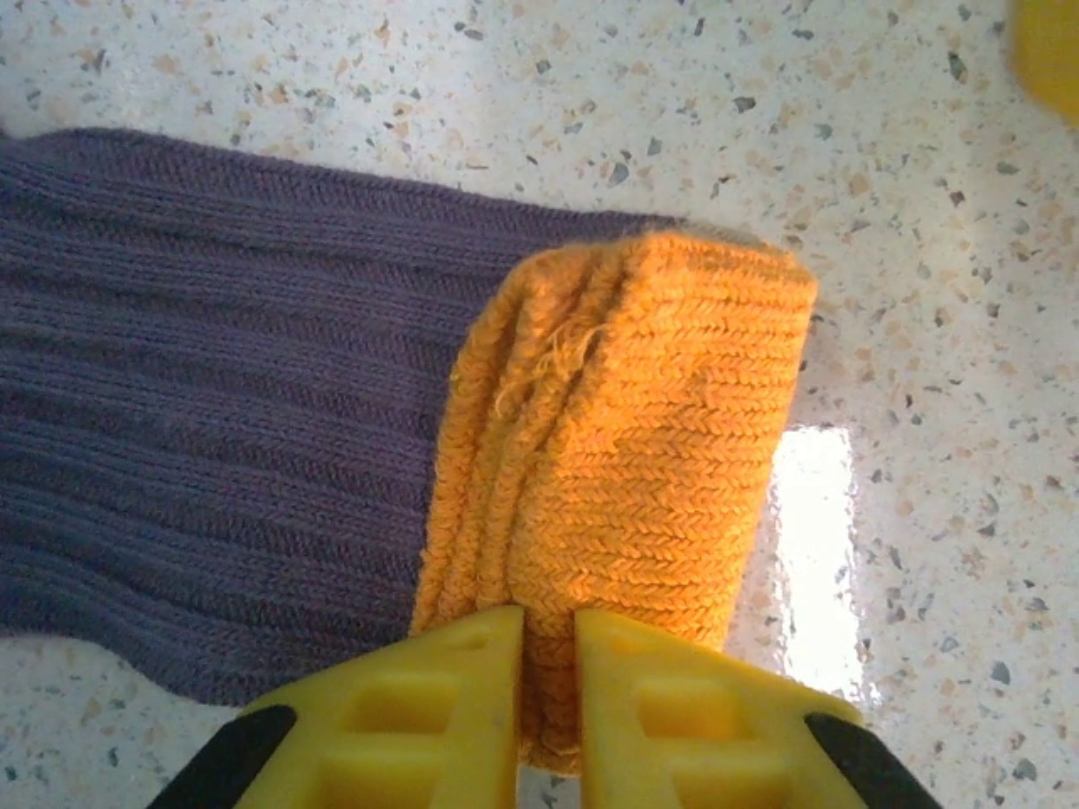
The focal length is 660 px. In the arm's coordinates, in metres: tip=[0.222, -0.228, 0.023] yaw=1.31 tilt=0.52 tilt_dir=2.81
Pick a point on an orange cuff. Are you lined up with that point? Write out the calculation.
Orange cuff: pixel (628, 369)
Spot straight below the gripper: (548, 644)
Gap right in the picture ≈ 0.009 m
Gap up in the picture ≈ 0.037 m
Picture right, in the arm's axes = (cos(yaw), sin(yaw)) = (cos(1.31), sin(1.31)) = (0.258, 0.966)
Picture up, in the arm's axes = (-sin(yaw), cos(yaw)) = (-0.966, 0.258)
Move = gap right × picture right + gap up × picture up = 0.009 × (0.258, 0.966) + 0.037 × (-0.966, 0.258) = (-0.033, 0.018) m
Target = tip + move = (0.222, -0.228) + (-0.033, 0.018) = (0.189, -0.210) m
Length of the move = √((-0.033)² + 0.018²) = 0.038 m
Lined up (within 0.02 m)? 0.038 ≥ 0.02, so no
